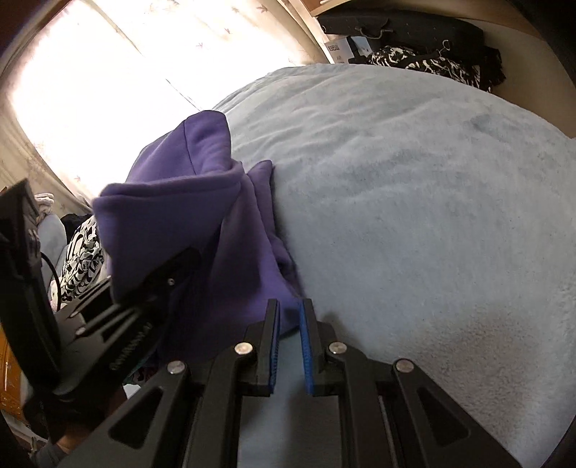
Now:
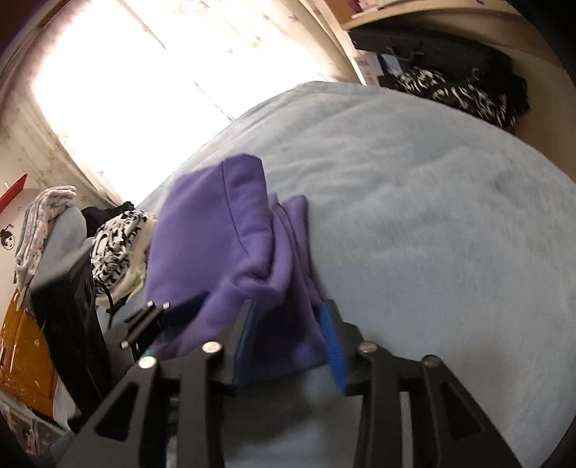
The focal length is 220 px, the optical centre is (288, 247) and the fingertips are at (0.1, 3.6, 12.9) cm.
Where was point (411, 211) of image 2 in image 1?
[384, 155]
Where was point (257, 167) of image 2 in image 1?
[220, 120]
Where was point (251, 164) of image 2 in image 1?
[214, 117]
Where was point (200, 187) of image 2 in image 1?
[161, 149]
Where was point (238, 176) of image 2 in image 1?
[201, 131]
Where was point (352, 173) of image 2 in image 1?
[319, 133]
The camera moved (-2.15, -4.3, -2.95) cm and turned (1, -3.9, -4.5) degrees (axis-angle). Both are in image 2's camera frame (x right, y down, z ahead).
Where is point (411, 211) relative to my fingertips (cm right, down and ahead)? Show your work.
In image 1: (384, 155)
Lens distortion: too large to triangulate
Estimated depth ≈ 22.2 cm
Right of the camera ≈ 14.2 cm
Down from the camera ≈ -4.1 cm
From the fingertips = (right, down, depth) - fingertips = (14.2, -4.1, 22.2) - (0.1, 3.6, 12.9) = (14.1, -7.7, 9.3) cm
Would closing now pinch that exact spot? no
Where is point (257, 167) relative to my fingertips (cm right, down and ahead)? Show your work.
In image 1: (220, 120)
Lens distortion: too large to triangulate
Estimated depth ≈ 27.0 cm
Right of the camera ≈ -4.1 cm
Down from the camera ≈ -10.4 cm
From the fingertips = (right, down, depth) - fingertips = (-4.1, -10.4, 27.0) - (0.1, 3.6, 12.9) = (-4.2, -14.0, 14.1) cm
Would closing now pinch that exact spot? no
